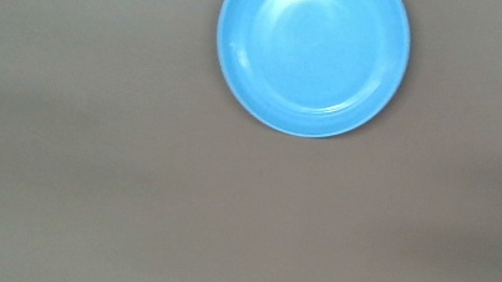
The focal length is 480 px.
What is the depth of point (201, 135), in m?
0.56
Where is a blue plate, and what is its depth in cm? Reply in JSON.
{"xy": [314, 31], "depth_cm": 51.7}
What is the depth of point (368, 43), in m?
0.52
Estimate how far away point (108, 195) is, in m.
0.59
